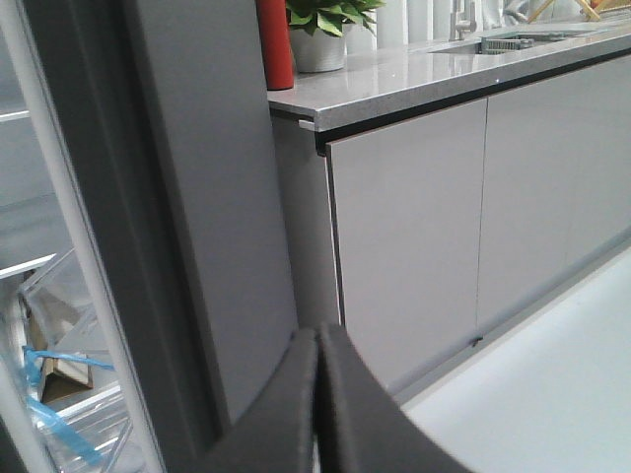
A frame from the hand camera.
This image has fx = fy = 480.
the spot at column 269, row 371 range from camera ... 460 mm
Euclidean distance the spot at column 564, row 187 to the spot at column 409, row 182 ... 722 mm
the spot at column 409, row 182 or the spot at column 520, row 224 in front ... The spot at column 409, row 182
depth offset the spot at column 382, row 232 relative to the spot at column 273, row 437 ... 977 mm
the spot at column 382, row 232 → the spot at column 346, row 117 length ... 300 mm
camera depth of the spot at column 346, row 117 ... 845 mm
range to the spot at column 564, row 187 ... 1504 mm
